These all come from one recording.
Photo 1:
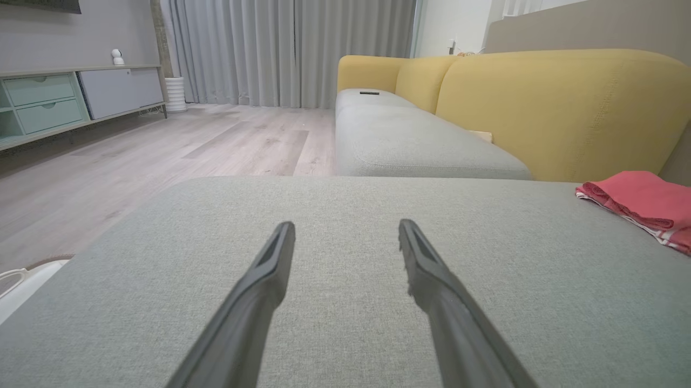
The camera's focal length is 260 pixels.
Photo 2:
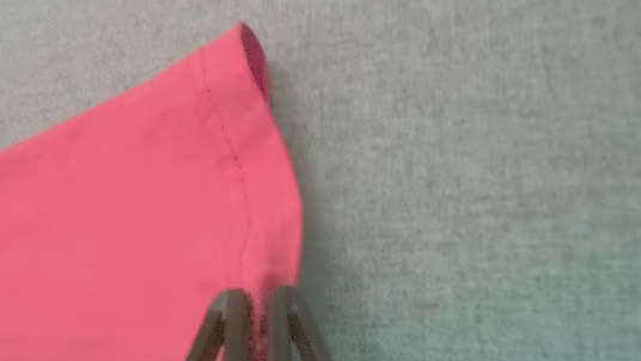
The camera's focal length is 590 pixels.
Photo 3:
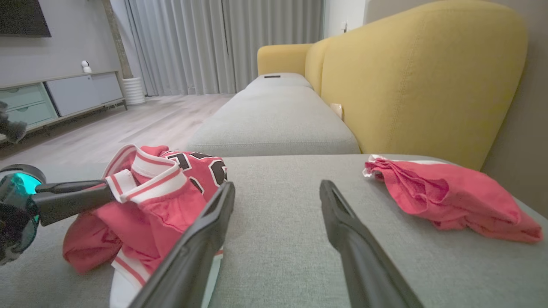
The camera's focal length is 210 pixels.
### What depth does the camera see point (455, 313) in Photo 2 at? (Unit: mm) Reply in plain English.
Looking through the camera, point (455, 313) in Photo 2 is about 120 millimetres away.

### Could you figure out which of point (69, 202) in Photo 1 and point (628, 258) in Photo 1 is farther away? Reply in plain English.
Of point (69, 202) in Photo 1 and point (628, 258) in Photo 1, the one farther from the camera is point (69, 202) in Photo 1.

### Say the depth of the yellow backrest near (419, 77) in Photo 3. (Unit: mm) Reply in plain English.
In camera coordinates, the yellow backrest near (419, 77) in Photo 3 has a depth of 466 millimetres.

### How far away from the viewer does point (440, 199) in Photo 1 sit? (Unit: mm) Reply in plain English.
From the look of it, point (440, 199) in Photo 1 is 430 millimetres from the camera.

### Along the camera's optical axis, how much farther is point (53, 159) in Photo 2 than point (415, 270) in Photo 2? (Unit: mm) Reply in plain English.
Seen from the camera, point (53, 159) in Photo 2 lies further off than point (415, 270) in Photo 2 by about 45 millimetres.

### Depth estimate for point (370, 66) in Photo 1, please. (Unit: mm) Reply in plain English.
In camera coordinates, point (370, 66) in Photo 1 has a depth of 2710 millimetres.

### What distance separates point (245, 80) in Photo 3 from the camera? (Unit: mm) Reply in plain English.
The distance from the camera to point (245, 80) in Photo 3 comes out to 3610 millimetres.

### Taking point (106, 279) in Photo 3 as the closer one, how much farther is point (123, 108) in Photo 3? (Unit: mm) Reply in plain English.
Relative to the camera, point (123, 108) in Photo 3 is deeper than point (106, 279) in Photo 3 by 2732 millimetres.

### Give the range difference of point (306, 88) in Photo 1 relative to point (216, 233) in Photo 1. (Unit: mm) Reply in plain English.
Point (306, 88) in Photo 1 is farther from the camera than point (216, 233) in Photo 1 by 3314 millimetres.

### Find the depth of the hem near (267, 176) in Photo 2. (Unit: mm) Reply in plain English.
The scene depth at the hem near (267, 176) in Photo 2 is 142 millimetres.

